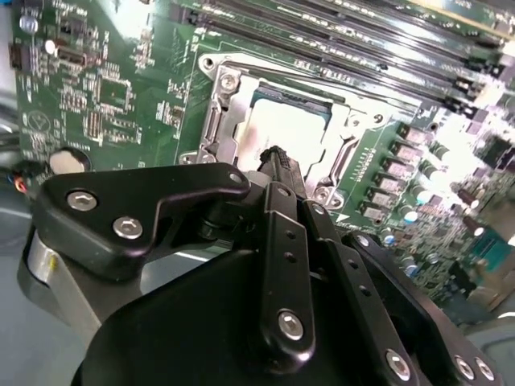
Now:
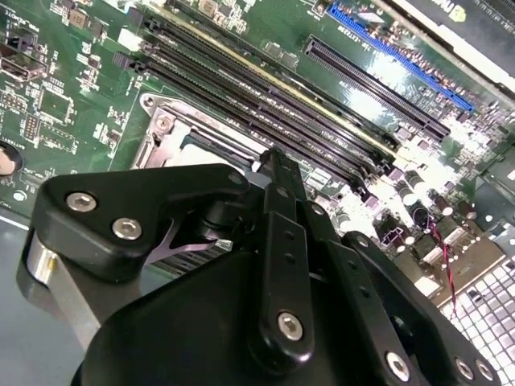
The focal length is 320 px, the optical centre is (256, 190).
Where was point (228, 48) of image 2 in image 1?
out of view
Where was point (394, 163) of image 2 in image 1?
[502, 61]
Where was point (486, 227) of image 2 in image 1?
out of view
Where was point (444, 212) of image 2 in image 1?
out of view
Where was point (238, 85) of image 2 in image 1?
[302, 19]
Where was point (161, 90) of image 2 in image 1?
[219, 47]
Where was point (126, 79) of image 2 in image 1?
[181, 44]
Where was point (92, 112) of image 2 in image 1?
[151, 91]
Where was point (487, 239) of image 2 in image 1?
out of view
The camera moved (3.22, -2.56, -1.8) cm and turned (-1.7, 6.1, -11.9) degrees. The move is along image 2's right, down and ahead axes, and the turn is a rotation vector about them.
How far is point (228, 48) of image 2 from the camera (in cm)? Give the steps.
In image 1: out of view, so can't triangulate
Depth ≈ 15.7 cm
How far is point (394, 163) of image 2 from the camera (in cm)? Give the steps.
In image 1: (502, 61)
Lens distortion: small
With the camera's turn undone = (502, 61) rotated by (1.7, -6.1, 11.9) degrees = (474, 107)
Shift in x = 474 − 394 = 80 px
Pixels from centre = 474 − 256 = 218 px
Depth = (focal length × move right − pixels from centre × move ahead) / shift = (320 × 3.22 − 218 × (-1.8)) / 80 = (1030.4 − (-392.4)) / 80 = 1422.8 / 80 = 17.8 cm
